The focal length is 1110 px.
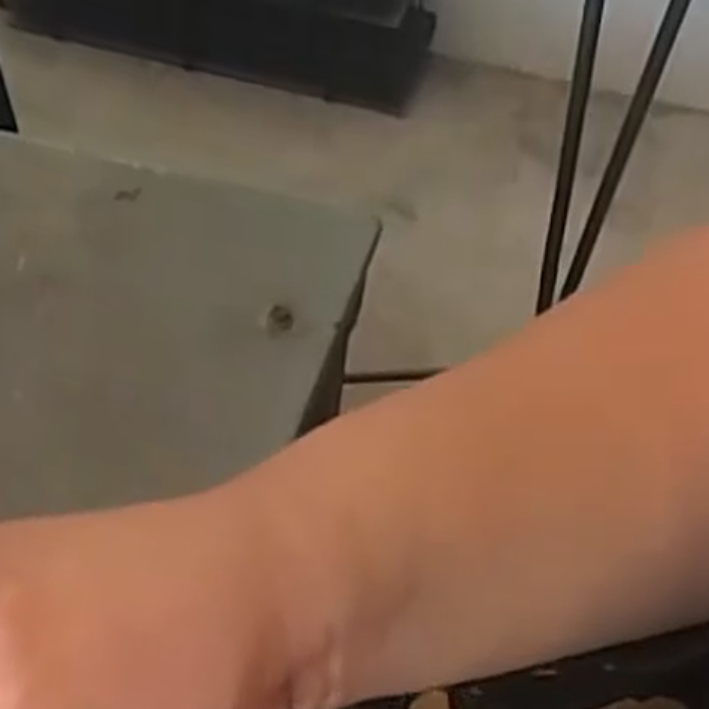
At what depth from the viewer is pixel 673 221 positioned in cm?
142.0

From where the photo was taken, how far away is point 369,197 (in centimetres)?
141.4

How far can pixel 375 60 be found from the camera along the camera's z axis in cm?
148.7

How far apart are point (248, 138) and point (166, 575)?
4.105 feet

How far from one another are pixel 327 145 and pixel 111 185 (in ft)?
2.940

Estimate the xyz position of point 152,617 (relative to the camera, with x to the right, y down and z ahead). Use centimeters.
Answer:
(-3.7, 4.9, 20.0)

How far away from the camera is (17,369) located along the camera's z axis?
47.2 cm

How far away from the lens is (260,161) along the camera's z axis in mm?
1414

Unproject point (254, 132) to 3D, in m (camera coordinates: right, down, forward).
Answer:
(-0.127, -0.274, 1.419)

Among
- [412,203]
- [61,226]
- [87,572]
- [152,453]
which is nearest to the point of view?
[87,572]

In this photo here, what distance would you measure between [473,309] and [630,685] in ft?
2.767

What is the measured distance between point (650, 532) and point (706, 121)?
1.298 meters

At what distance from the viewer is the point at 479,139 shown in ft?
4.704

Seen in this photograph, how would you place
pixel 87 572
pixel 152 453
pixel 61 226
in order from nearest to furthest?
pixel 87 572, pixel 152 453, pixel 61 226

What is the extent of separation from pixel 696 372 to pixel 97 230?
0.316 metres

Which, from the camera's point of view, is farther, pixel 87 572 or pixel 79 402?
pixel 79 402

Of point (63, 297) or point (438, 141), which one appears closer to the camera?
point (63, 297)

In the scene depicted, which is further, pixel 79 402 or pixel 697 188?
pixel 697 188

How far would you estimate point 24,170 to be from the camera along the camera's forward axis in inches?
21.75

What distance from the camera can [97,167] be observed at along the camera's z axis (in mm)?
560

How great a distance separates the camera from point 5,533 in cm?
22.1

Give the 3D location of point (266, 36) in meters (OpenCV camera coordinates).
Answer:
(-0.118, -0.410, 1.497)

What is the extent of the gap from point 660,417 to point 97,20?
1361mm
